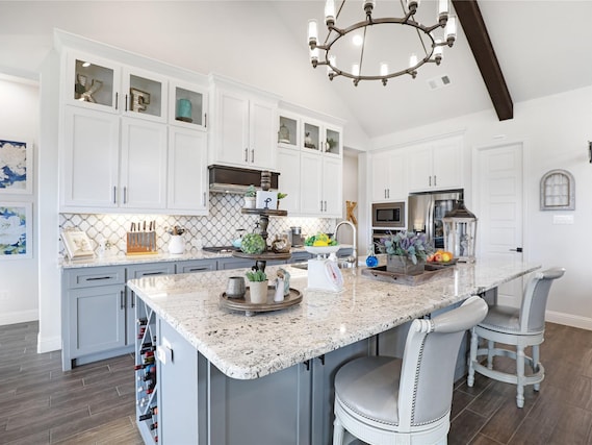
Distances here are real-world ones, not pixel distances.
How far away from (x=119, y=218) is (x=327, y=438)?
9.91 ft

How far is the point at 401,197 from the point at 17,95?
5.54m

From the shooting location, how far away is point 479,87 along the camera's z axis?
162 inches

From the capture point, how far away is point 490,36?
3.57 metres

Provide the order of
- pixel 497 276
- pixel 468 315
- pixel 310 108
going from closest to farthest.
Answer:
pixel 468 315 → pixel 497 276 → pixel 310 108

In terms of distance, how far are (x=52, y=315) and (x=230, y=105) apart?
289cm

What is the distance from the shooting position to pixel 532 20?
10.6 ft

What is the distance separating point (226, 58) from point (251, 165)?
5.00 feet

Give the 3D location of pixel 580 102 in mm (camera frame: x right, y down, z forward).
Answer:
(3456, -1453, 3594)

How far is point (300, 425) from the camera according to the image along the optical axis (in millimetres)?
1278

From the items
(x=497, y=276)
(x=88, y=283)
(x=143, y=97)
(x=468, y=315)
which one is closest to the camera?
(x=468, y=315)

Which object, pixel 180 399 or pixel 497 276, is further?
pixel 497 276

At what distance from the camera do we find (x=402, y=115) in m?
5.11

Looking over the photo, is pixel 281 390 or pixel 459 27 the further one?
pixel 459 27

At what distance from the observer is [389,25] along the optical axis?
4.02m

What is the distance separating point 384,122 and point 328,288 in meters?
4.58

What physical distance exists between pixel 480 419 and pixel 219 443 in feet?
5.87

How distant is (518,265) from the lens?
2.65 m

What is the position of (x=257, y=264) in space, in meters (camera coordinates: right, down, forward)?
(-0.16, 0.18, 1.30)

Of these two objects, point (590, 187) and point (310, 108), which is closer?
point (590, 187)

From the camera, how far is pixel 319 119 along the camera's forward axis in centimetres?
486

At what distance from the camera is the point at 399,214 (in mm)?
5321

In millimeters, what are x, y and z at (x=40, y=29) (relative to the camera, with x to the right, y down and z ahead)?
(-2402, -1812, 2994)
